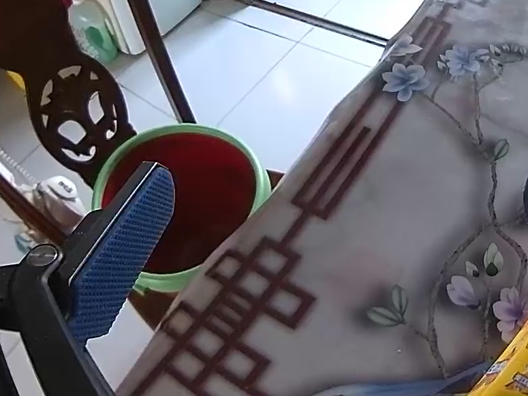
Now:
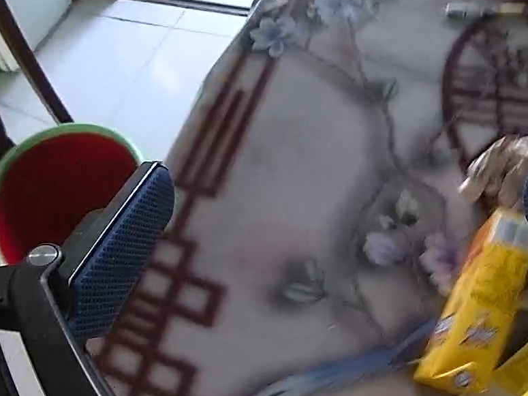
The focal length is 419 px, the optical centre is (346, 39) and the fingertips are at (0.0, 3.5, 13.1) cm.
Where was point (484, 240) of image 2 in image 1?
out of view
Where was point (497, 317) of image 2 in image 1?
out of view
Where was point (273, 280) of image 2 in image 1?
[360, 300]
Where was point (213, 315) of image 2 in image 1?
[298, 320]
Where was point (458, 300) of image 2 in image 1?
[514, 349]
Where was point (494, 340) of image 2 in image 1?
out of view
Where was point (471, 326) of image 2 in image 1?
[518, 373]
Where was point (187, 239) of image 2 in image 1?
[293, 251]
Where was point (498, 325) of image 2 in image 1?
out of view
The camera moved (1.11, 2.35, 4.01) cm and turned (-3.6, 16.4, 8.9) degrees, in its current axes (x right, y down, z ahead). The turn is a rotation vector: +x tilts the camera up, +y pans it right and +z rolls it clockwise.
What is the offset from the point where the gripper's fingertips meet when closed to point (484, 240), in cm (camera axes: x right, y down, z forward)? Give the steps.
Match in image 1: out of view, so can't triangulate
Depth by eye ≈ 25.9 cm
Right of the camera ≈ 9.7 cm
Down from the camera ≈ 14.1 cm
From the fingertips = (right, down, depth) - fingertips = (9.7, 14.1, 25.9) - (0.0, 3.5, 13.1) = (9.7, 10.6, 12.8) cm
Would the fingertips close on that exact spot? no
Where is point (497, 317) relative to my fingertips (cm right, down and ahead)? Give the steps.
Match in image 1: out of view, so can't triangulate
Depth by eye ≈ 21.1 cm
Right of the camera ≈ 9.6 cm
Down from the camera ≈ 17.7 cm
From the fingertips = (right, down, depth) - fingertips = (9.6, 17.7, 21.1) - (0.0, 3.5, 13.1) = (9.6, 14.2, 8.0) cm
Would the fingertips close on that exact spot? no
